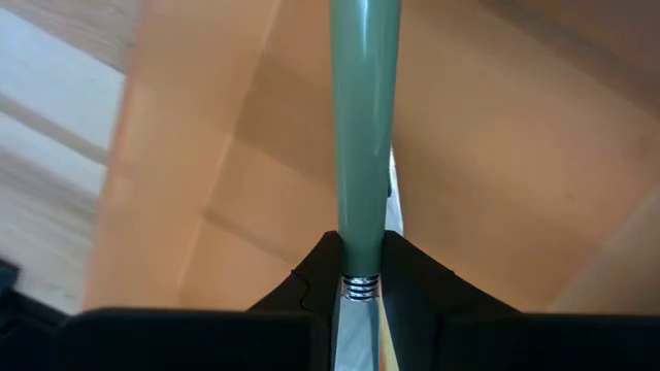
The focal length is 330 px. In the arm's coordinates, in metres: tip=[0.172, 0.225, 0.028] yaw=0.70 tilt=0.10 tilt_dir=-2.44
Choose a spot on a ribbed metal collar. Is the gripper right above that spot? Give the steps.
Ribbed metal collar: pixel (358, 290)
Where the gripper would land: (362, 243)
Offset right in the image ~ -0.001 m
Offset up in the image ~ -0.007 m
Image right, in the arm's axes = (cos(yaw), sin(yaw)) = (cos(0.70), sin(0.70)) = (0.765, 0.644)
Image up, in the arm's axes = (-sin(yaw), cos(yaw)) = (-0.644, 0.765)
Move = offset right * image right + offset up * image up = -0.001 * (0.765, 0.644) + (-0.007) * (-0.644, 0.765) = (0.004, -0.006) m
Goal = tip + move = (0.172, 0.225) + (0.004, -0.006) = (0.176, 0.219) m
Distance to move = sqrt(0.004**2 + (-0.006)**2) = 0.007 m
Lined up (within 0.02 m)? 0.007 < 0.02, so yes
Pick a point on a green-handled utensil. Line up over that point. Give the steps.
Green-handled utensil: pixel (364, 124)
Where the gripper would land: (362, 243)
Offset right in the image ~ -0.001 m
Offset up in the image ~ 0.041 m
Image right, in the arm's axes = (cos(yaw), sin(yaw)) = (cos(0.70), sin(0.70)) = (0.765, 0.644)
Image up, in the arm's axes = (-sin(yaw), cos(yaw)) = (-0.644, 0.765)
Move = offset right * image right + offset up * image up = -0.001 * (0.765, 0.644) + 0.041 * (-0.644, 0.765) = (-0.027, 0.031) m
Goal = tip + move = (0.172, 0.225) + (-0.027, 0.031) = (0.145, 0.256) m
Distance to move = sqrt((-0.027)**2 + 0.031**2) = 0.041 m
Lined up to begin with (within 0.02 m)? 0.041 >= 0.02, so no
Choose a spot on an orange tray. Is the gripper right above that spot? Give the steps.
Orange tray: pixel (205, 155)
Where the gripper would land: (362, 243)
Offset right in the image ~ -0.069 m
Offset up in the image ~ 0.018 m
Image right, in the arm's axes = (cos(yaw), sin(yaw)) = (cos(0.70), sin(0.70)) = (0.765, 0.644)
Image up, in the arm's axes = (-sin(yaw), cos(yaw)) = (-0.644, 0.765)
Move = offset right * image right + offset up * image up = -0.069 * (0.765, 0.644) + 0.018 * (-0.644, 0.765) = (-0.064, -0.031) m
Goal = tip + move = (0.172, 0.225) + (-0.064, -0.031) = (0.108, 0.194) m
Distance to move = sqrt((-0.064)**2 + (-0.031)**2) = 0.071 m
Lined up (within 0.02 m)? 0.071 >= 0.02, so no
